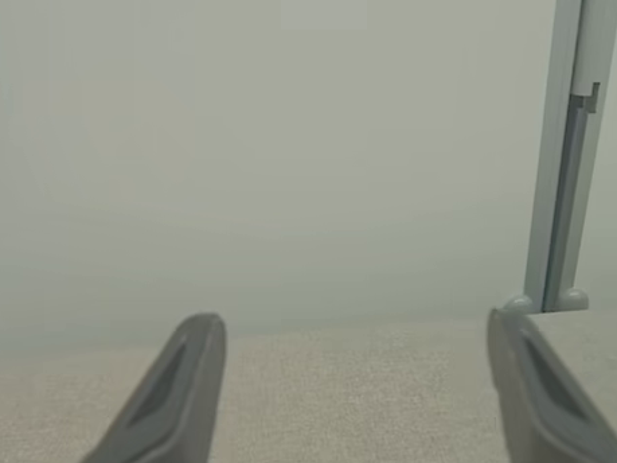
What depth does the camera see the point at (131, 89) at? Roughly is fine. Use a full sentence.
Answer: The camera sees the point at (131, 89) at a depth of 0.70 metres.
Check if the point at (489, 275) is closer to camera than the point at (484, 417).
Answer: nope
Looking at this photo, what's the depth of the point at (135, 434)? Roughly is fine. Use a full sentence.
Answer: The camera is separated from the point at (135, 434) by 0.08 metres.
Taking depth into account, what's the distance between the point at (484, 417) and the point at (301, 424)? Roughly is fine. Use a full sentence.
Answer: The real-world distance between the point at (484, 417) and the point at (301, 424) is approximately 0.11 metres.
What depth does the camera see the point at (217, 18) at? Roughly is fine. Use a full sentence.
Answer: The point at (217, 18) has a depth from the camera of 0.68 metres.
